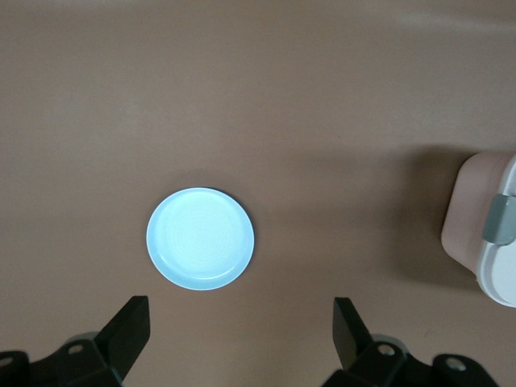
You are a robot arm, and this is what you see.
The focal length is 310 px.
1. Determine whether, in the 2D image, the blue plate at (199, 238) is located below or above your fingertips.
The blue plate at (199, 238) appears above the fingertips in the 2D image.
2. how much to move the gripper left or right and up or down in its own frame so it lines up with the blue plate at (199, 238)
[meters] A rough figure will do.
It's 0.10 meters to the left and 0.05 meters down.
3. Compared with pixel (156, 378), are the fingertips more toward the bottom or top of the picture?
The fingertips are nearer the top of the picture than pixel (156, 378).
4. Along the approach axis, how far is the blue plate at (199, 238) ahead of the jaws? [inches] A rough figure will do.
Close to 15 inches.
